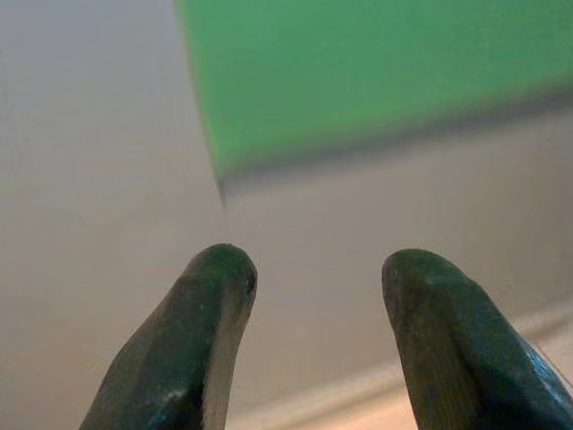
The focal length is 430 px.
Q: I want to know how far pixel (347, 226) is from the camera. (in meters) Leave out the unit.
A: 0.402
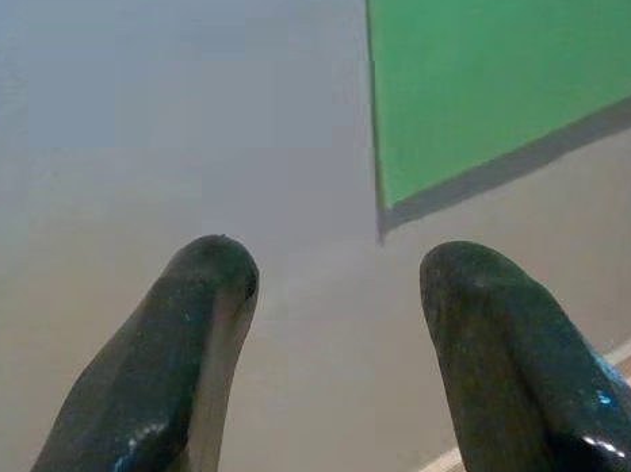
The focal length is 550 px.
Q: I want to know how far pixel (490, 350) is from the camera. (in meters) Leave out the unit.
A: 0.074
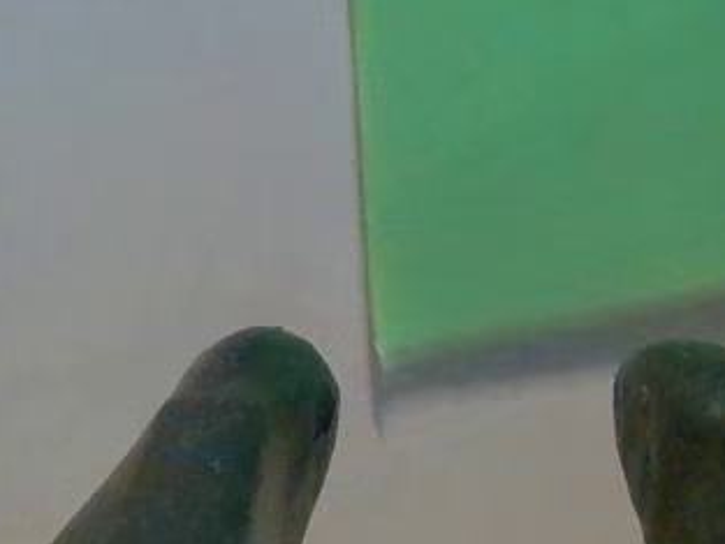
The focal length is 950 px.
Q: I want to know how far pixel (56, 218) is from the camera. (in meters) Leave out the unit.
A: 0.269
